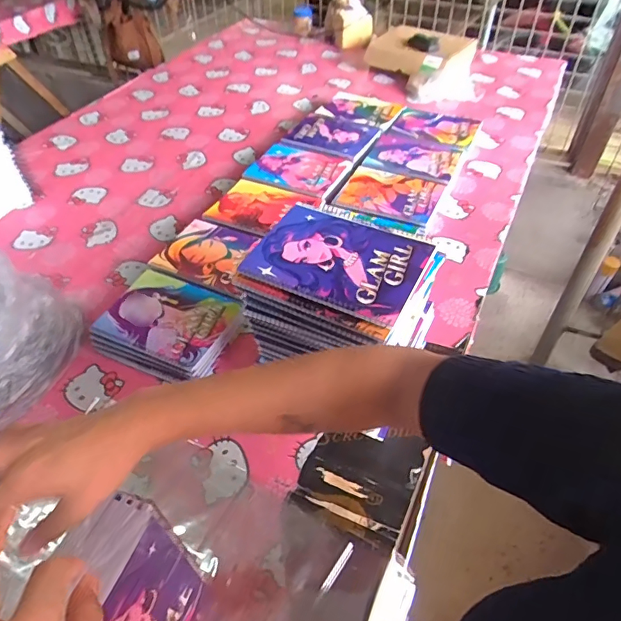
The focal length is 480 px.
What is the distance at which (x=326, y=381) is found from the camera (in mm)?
389

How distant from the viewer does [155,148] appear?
1.258 m

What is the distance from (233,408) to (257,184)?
2.484 feet

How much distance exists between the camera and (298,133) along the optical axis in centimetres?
123.0

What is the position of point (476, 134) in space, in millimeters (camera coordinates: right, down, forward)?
(440, -467, 1271)

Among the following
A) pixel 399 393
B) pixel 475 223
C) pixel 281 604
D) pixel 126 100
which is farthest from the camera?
pixel 126 100

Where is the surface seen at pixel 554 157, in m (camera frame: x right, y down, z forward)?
(1.088, -0.682, 2.146)

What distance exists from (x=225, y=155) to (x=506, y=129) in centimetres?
80.7

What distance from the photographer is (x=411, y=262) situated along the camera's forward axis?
0.568 metres

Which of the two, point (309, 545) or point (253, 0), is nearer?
point (309, 545)

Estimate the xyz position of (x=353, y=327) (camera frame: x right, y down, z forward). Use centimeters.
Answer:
(4.6, 1.8, 51.5)

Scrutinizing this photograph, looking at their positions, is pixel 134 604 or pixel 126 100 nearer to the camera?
pixel 134 604

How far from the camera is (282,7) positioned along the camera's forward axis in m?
2.096

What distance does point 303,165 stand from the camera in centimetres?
110.9

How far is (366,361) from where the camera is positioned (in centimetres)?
39.3

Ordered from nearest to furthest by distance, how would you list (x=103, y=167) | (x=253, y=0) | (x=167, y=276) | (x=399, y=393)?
(x=399, y=393)
(x=167, y=276)
(x=103, y=167)
(x=253, y=0)

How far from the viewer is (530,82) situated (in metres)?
1.702

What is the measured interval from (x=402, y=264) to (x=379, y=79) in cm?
132.5

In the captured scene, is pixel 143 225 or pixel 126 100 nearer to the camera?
pixel 143 225

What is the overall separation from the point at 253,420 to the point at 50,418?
0.463m

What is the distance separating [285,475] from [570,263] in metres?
2.387

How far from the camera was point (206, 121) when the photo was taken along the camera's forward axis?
1388 mm

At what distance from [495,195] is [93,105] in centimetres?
119.0
